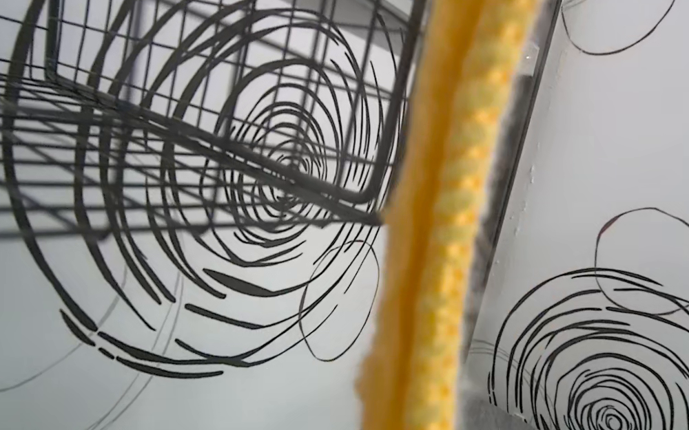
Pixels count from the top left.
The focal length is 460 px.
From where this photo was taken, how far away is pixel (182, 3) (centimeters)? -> 26.4 centimeters
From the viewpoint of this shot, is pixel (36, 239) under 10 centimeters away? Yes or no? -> no
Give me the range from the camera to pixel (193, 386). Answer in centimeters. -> 33.7 centimeters
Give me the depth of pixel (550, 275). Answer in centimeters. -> 55.3 centimeters
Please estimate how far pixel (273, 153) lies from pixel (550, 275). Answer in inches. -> 15.4 inches
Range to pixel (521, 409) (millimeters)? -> 584 millimeters
